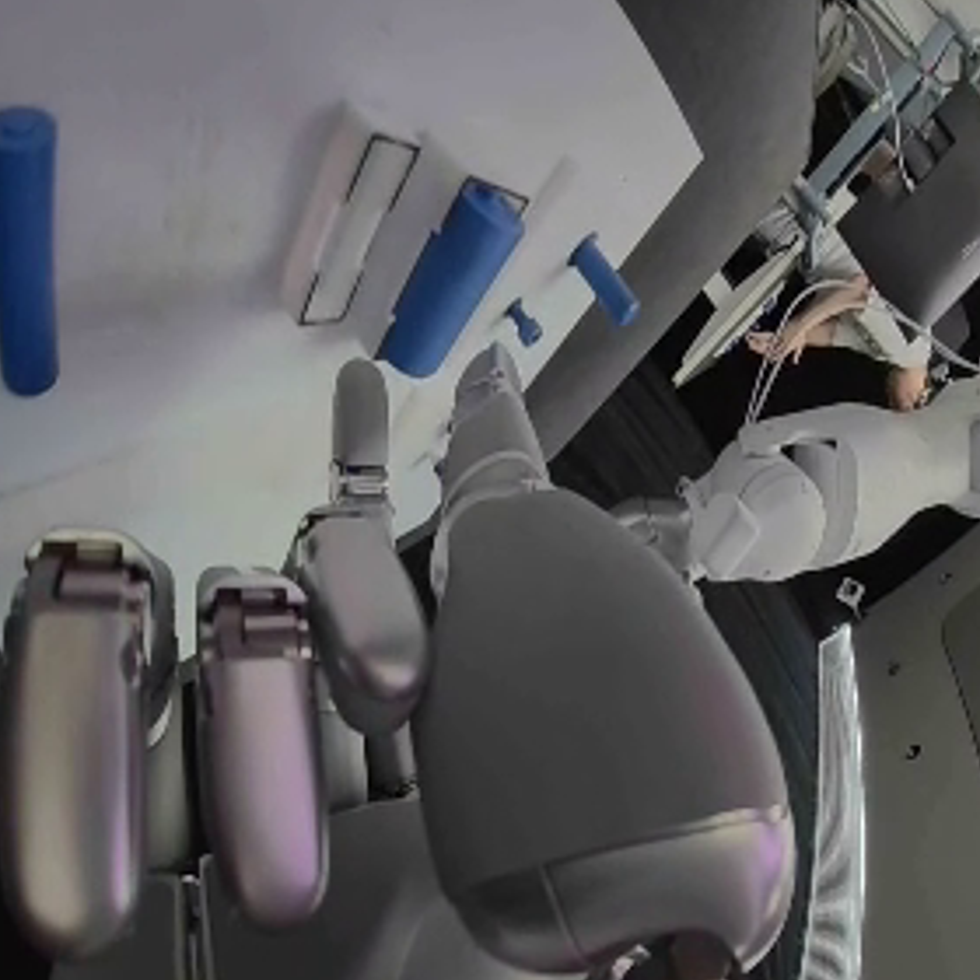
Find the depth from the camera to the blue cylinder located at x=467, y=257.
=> About 14.4 centimeters
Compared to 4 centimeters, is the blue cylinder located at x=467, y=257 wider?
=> No
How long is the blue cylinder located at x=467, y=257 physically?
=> About 6.1 centimeters
